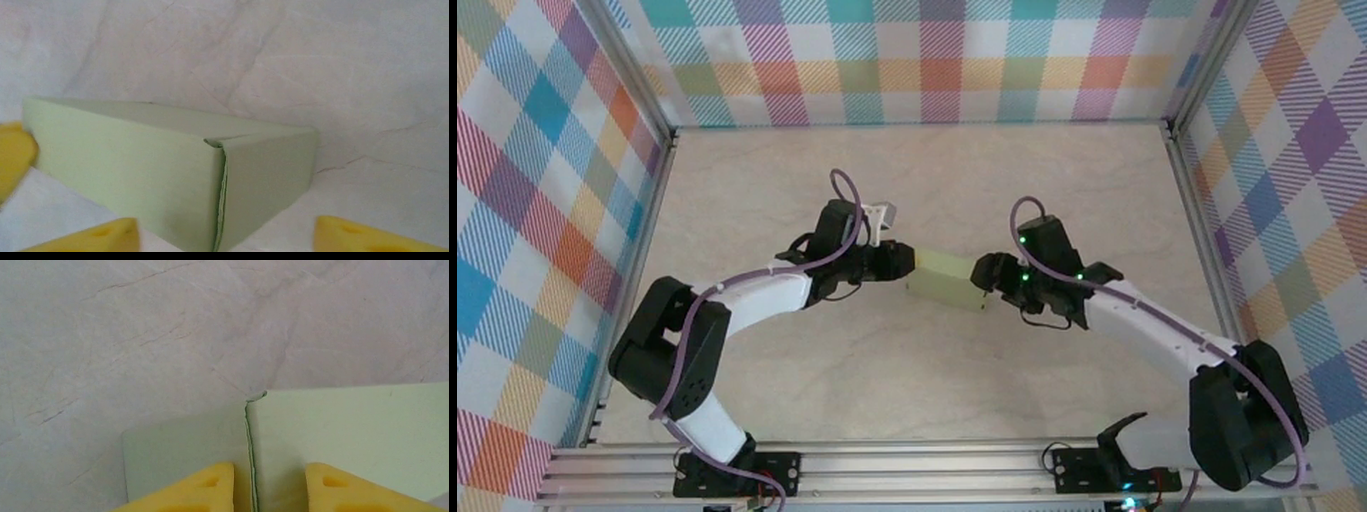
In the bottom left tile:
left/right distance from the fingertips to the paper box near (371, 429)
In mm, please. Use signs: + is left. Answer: -33
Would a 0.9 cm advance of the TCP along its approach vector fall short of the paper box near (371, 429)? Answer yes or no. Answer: yes
